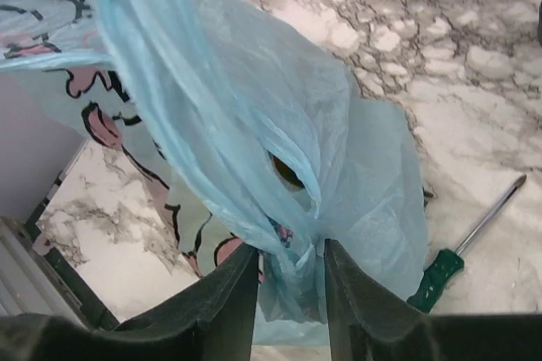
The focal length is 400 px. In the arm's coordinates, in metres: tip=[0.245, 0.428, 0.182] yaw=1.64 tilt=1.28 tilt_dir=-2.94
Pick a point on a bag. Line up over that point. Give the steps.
Bag: pixel (233, 92)
Where the gripper would land: (290, 250)
Offset right in the image: about 0.002 m
Offset up in the image: about 0.040 m
Image right, in the arm's axes = (cos(yaw), sin(yaw)) = (cos(1.64), sin(1.64)) = (-0.069, 0.998)
Image up, in the arm's axes = (-sin(yaw), cos(yaw)) = (-0.998, -0.069)
Move = offset right * image right + offset up * image up = 0.002 * (-0.069, 0.998) + 0.040 * (-0.998, -0.069) = (-0.040, -0.001) m
New position = tip + move = (0.245, 0.428) + (-0.040, -0.001) = (0.205, 0.427) m
Length of the move = sqrt((-0.040)^2 + (-0.001)^2) = 0.040 m
Lined up already (within 0.02 m)? 0.040 >= 0.02, so no
